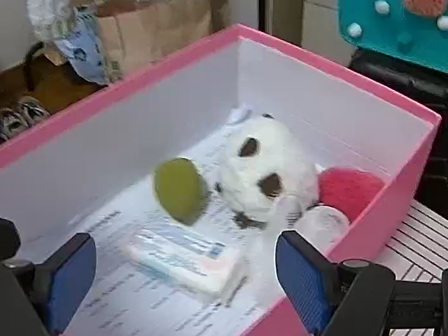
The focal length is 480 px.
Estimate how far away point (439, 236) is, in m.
0.368
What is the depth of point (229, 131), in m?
0.486
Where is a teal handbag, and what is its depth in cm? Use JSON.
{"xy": [420, 2], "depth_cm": 71.8}
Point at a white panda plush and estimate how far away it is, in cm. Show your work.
Location: (267, 165)
Opposite edges: (224, 198), (302, 148)
Apparent size = sqrt((302 - 224)**2 + (198 - 148)**2) = 93 px
True size ~ 7.3 cm
Depth = focal length * true size / apparent size = 480 * 7.3 / 93 = 37.7 cm
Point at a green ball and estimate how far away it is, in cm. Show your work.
Location: (181, 191)
Opposite edges: (163, 161), (197, 217)
Apparent size = sqrt((197 - 163)**2 + (217 - 161)**2) = 66 px
True size ~ 5.4 cm
Depth = focal length * true size / apparent size = 480 * 5.4 / 66 = 39.3 cm
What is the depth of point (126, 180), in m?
0.421
